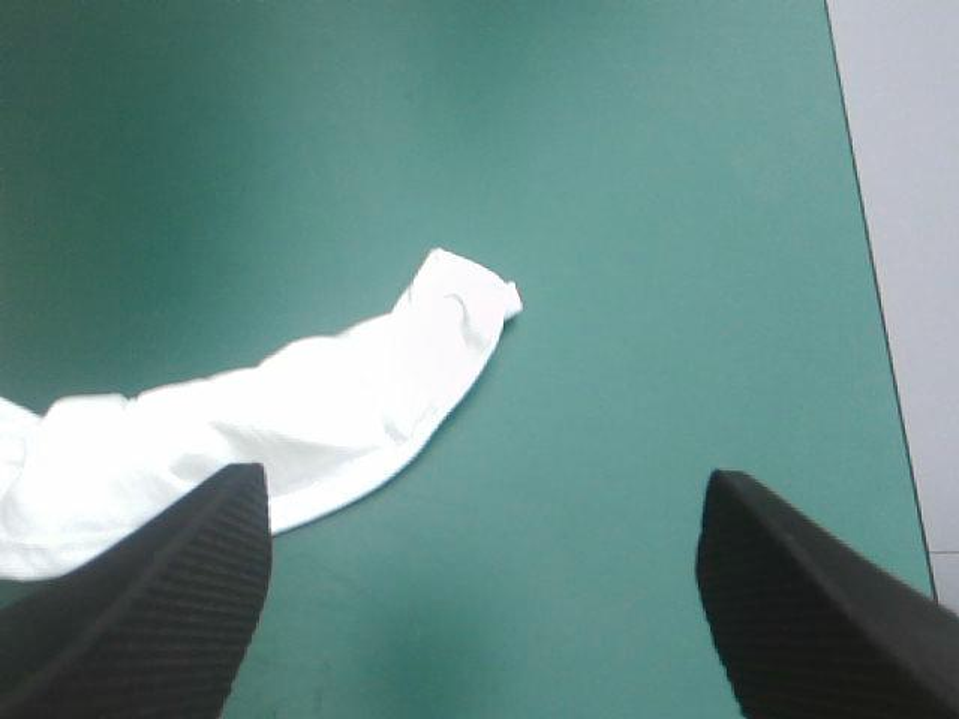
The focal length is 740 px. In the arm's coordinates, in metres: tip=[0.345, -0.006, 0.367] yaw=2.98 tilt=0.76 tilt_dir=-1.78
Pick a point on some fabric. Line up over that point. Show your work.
Fabric: at (337, 411)
Where the gripper would land: (449, 597)
Error right in the image ≈ -0.065 m
Error up in the image ≈ 0.095 m
Image right, in the arm's axes = (cos(yaw), sin(yaw)) = (cos(2.98), sin(2.98)) = (-0.987, 0.161)
Image up, in the arm's axes = (-sin(yaw), cos(yaw)) = (-0.161, -0.987)
Move = error right * image right + error up * image up = -0.065 * (-0.987, 0.161) + 0.095 * (-0.161, -0.987) = (0.049, -0.104) m
Target = tip + move = (0.345, -0.006) + (0.049, -0.104) = (0.394, -0.110) m
Distance to move = sqrt(0.049^2 + (-0.104)^2) = 0.115 m
Lined up before moving (within 0.02 m)? 0.115 >= 0.02, so no
